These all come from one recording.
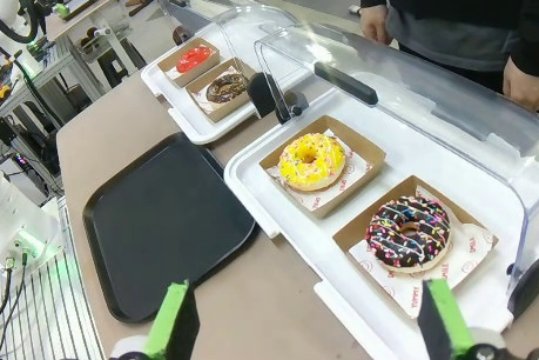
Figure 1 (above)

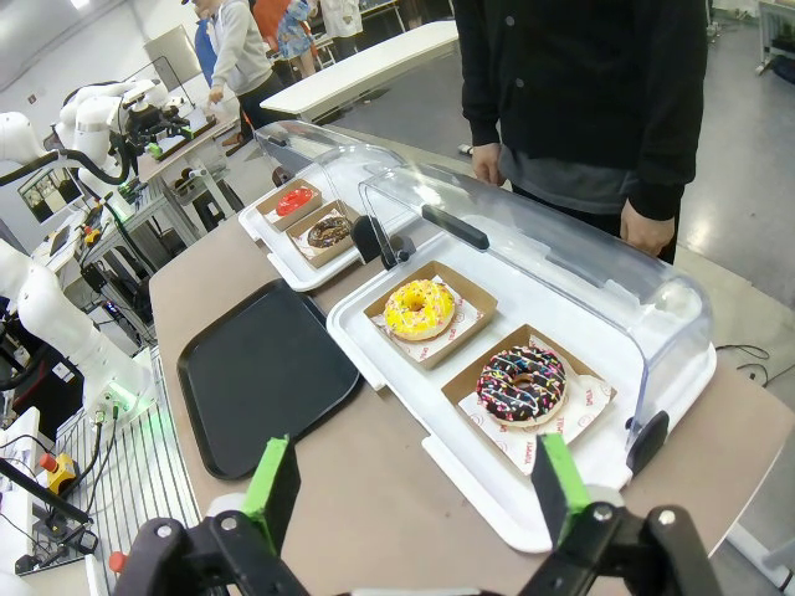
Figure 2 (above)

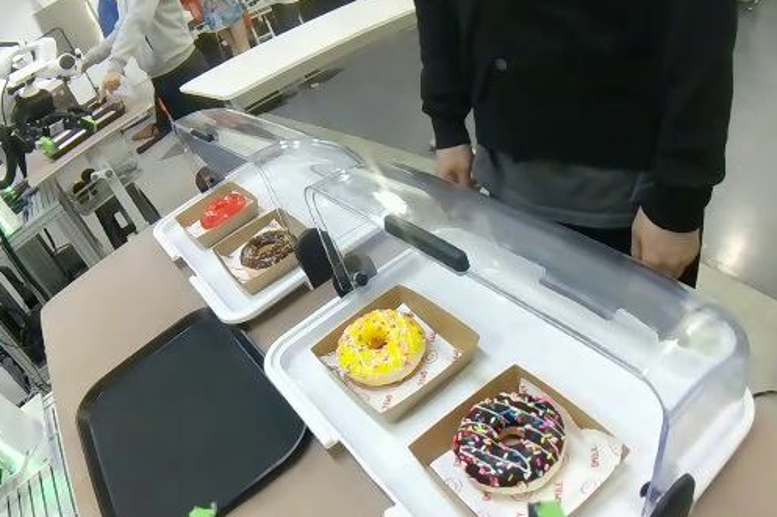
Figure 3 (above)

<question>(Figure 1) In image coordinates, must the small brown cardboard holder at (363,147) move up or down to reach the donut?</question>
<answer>down</answer>
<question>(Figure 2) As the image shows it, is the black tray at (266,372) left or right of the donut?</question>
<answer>left</answer>
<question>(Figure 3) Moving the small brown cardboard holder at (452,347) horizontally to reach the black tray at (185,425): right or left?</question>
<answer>left</answer>
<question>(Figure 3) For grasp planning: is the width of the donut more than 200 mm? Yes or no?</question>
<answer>no</answer>
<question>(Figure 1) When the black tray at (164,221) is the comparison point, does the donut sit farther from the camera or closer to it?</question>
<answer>closer</answer>
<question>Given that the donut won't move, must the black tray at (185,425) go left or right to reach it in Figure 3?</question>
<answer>right</answer>
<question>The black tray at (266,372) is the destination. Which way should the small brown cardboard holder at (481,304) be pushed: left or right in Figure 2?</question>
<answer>left</answer>
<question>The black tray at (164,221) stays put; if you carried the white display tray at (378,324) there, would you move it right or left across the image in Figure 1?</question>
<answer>left</answer>
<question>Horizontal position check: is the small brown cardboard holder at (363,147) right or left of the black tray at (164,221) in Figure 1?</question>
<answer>right</answer>
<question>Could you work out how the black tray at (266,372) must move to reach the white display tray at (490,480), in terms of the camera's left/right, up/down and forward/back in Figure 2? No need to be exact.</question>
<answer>right 290 mm, then down 74 mm, then back 234 mm</answer>
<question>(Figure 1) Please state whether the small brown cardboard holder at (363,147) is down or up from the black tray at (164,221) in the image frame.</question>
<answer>up</answer>
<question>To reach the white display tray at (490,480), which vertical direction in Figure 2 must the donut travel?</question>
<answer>down</answer>
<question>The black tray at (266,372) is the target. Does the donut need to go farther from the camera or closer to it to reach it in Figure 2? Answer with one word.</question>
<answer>farther</answer>
